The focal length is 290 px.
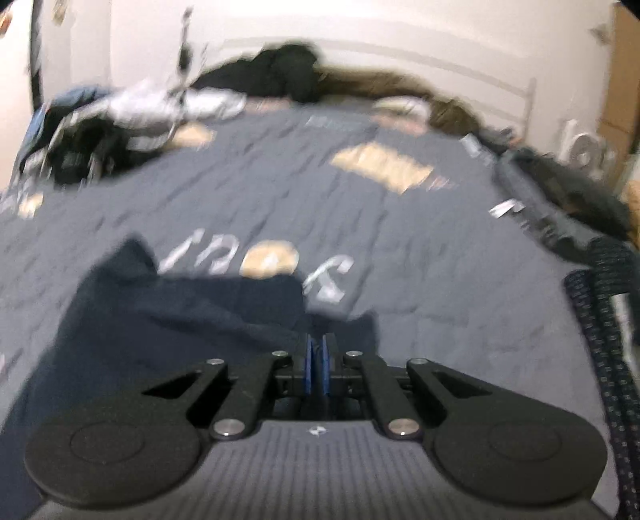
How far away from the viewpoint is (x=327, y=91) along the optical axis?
1038 millimetres

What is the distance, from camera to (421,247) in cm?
35.2

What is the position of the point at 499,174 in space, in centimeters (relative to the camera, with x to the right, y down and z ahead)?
(42.2, -21.9, 56.8)

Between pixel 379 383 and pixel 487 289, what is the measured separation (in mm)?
281

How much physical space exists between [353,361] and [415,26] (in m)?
1.565

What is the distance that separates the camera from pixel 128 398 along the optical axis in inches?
2.17

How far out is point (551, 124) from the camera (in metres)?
1.100

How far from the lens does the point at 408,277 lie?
0.306 m

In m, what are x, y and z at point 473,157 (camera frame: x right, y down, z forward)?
(0.452, -0.321, 0.728)

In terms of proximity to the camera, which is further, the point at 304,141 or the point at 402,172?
the point at 304,141

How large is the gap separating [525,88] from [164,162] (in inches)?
64.23

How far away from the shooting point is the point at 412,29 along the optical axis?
1.021m

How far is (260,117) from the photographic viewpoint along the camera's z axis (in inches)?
31.47

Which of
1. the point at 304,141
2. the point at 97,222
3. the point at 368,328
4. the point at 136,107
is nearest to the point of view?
the point at 368,328

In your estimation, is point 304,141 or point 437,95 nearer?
point 304,141

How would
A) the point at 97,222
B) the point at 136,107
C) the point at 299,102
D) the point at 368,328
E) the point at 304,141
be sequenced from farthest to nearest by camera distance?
the point at 299,102, the point at 304,141, the point at 136,107, the point at 97,222, the point at 368,328

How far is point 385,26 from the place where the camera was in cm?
104.2

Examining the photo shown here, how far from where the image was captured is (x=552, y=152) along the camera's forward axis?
3.870ft

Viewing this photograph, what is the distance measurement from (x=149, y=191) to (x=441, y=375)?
466 millimetres

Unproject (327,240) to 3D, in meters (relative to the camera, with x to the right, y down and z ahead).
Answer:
(0.012, -0.033, 0.343)

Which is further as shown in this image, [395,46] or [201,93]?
[395,46]

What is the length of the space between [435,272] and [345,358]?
249mm
